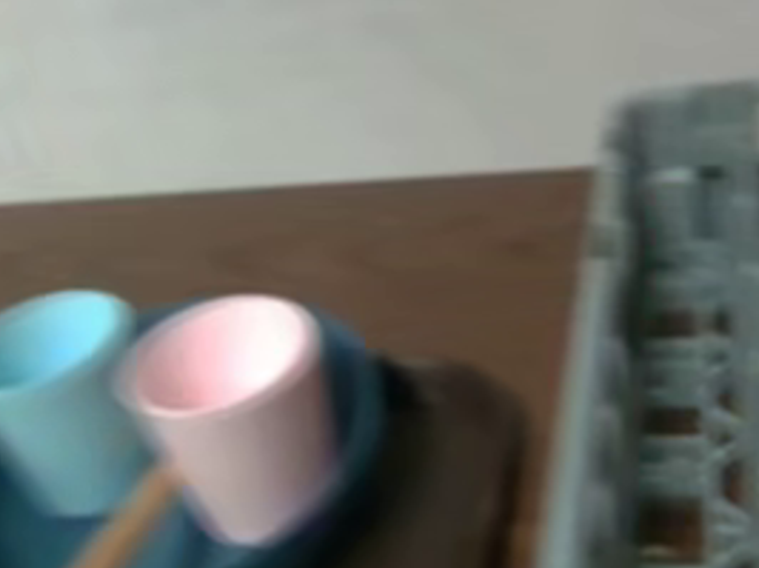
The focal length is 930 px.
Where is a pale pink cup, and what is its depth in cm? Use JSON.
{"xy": [215, 412], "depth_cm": 33.0}
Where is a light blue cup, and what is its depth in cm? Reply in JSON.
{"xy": [52, 386], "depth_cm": 37.1}
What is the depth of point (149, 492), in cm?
37.7
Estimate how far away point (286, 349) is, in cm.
37.6
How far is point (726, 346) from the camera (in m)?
0.413
